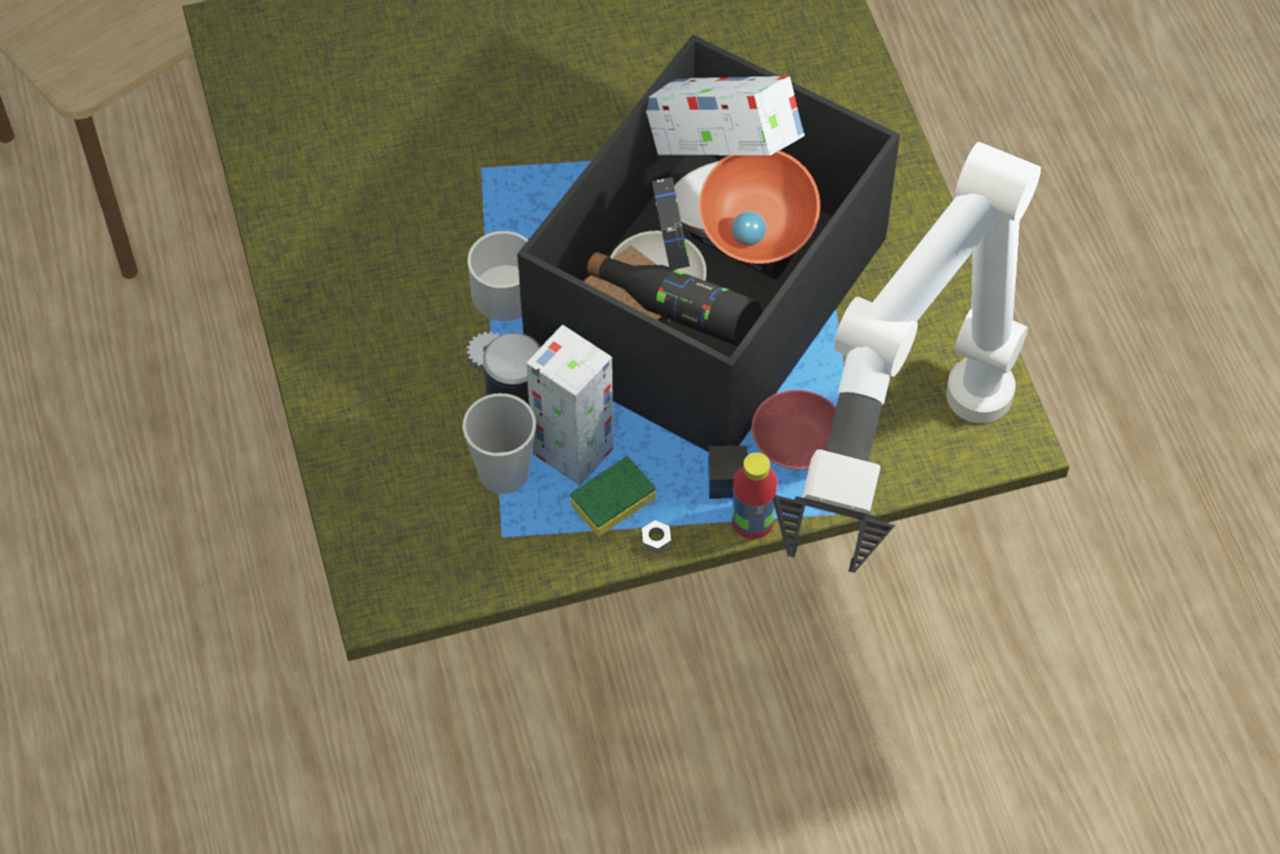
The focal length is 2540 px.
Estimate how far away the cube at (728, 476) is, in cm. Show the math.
Actual size ~ 6.4 cm
Edges: (728, 446), (728, 498)
Apparent size = 498 - 446 = 52 px
Depth = focal length * actual size / apparent size = 2540 * 6.4 / 52 = 312.6 cm
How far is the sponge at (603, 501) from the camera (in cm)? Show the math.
Actual size ~ 9.5 cm
Edges: (581, 517), (644, 475)
Apparent size = sqrt((644 - 581)**2 + (517 - 475)**2) = 76 px
Depth = focal length * actual size / apparent size = 2540 * 9.5 / 76 = 317.5 cm
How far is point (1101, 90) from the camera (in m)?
4.499
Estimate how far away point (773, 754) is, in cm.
383.6
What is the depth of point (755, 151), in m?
3.071
